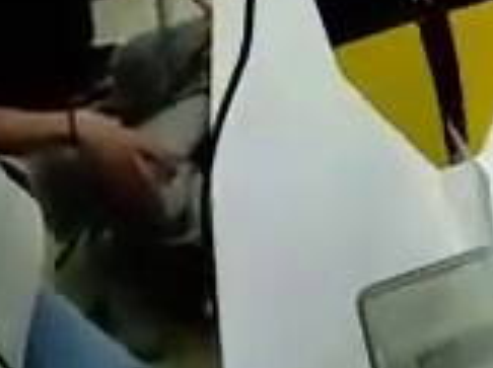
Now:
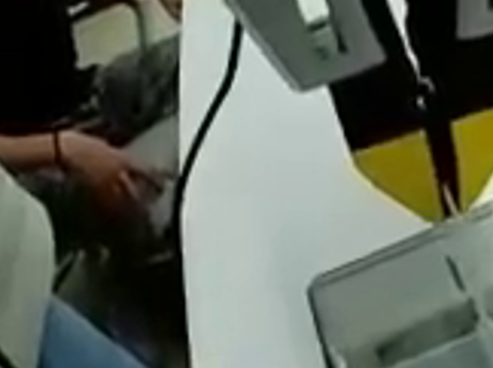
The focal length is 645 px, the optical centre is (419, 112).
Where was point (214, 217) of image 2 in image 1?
[250, 217]
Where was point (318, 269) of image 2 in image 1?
[367, 280]
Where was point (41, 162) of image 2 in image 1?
[56, 139]
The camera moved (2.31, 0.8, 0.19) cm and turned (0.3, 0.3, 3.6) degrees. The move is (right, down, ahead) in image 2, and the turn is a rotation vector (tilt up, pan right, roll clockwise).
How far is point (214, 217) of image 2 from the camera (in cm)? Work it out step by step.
Match in image 1: (250, 217)
Lens distortion: too large to triangulate
Estimated depth ≈ 35.8 cm
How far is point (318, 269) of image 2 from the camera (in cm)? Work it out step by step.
Match in image 1: (367, 280)
Lens distortion: too large to triangulate
Estimated depth ≈ 30.8 cm
